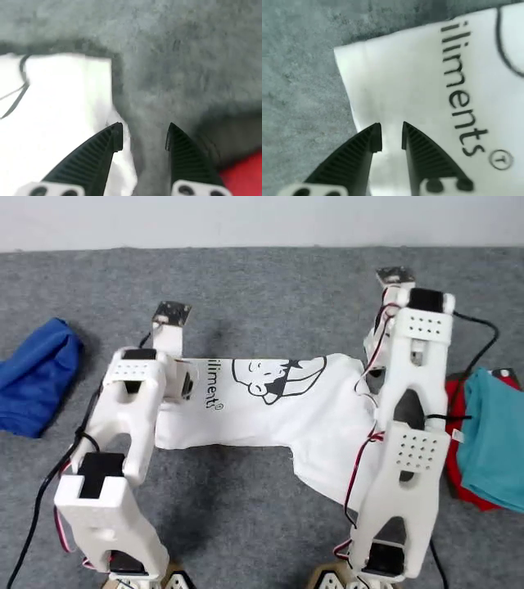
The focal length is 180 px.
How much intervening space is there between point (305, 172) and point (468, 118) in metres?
0.13

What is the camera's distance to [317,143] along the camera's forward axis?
0.457ft

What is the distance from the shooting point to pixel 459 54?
0.12m

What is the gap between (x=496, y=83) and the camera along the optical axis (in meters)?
0.12

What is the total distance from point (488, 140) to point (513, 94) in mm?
35

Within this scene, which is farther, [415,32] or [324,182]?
[415,32]

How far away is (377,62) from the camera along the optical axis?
126 mm

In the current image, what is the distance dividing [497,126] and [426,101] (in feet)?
0.17

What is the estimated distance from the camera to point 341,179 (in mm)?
81

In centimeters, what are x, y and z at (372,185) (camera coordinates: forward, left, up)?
(14.3, 1.6, -6.8)

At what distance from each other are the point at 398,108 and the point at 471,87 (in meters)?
0.05

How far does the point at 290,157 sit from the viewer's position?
14.2 centimetres

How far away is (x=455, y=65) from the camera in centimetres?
12.1

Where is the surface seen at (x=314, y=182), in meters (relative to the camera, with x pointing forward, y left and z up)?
(0.077, 0.032, -0.035)

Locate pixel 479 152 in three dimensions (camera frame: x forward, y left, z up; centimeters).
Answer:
(12.8, -6.0, -3.7)

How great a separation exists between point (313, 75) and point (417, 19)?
0.265 feet

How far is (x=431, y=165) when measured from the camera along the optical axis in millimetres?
88

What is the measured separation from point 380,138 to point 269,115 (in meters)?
0.09

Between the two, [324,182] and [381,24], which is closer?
[324,182]

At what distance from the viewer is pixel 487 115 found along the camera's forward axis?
124 millimetres

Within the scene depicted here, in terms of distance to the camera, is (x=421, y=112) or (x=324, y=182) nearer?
(x=324, y=182)
